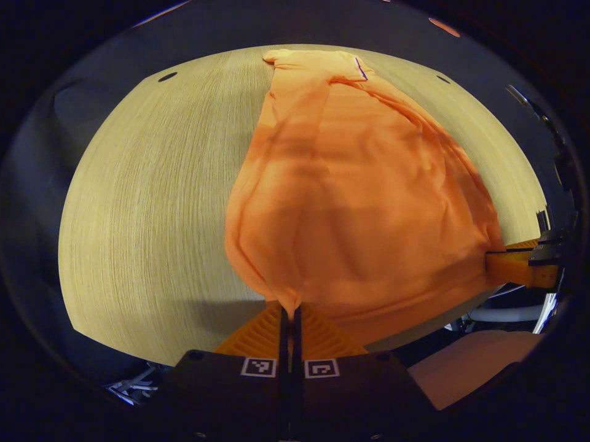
The surface at column 348, row 263 — depth? Answer in millimeters. Return JSON.
=> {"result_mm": 151}
Please compute the straight-line distance between the surface at column 175, row 261 and the surface at column 165, row 274. Answer in millimeters. Return JSON.
=> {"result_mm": 18}
Estimate the distance from the camera to the surface at column 257, row 86. Answer in millimeters. Return JSON.
=> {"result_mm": 245}
What distance separates the surface at column 175, row 261 from the camera? Answer in millimeters. Return JSON.
=> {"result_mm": 155}
I need the actual distance from the surface at column 176, row 188 to the surface at column 348, row 263, not the on-screen one. Answer in millimeters. Return JSON.
=> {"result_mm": 188}
please estimate depth for the surface at column 176, row 188
Answer in millimeters. Return JSON.
=> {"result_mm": 179}
Report the depth value at the surface at column 157, row 169. Answer in millimeters. Return JSON.
=> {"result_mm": 189}
Depth of the surface at column 165, row 274 from the viewer? Answer in millimeters. Return JSON.
=> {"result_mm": 150}
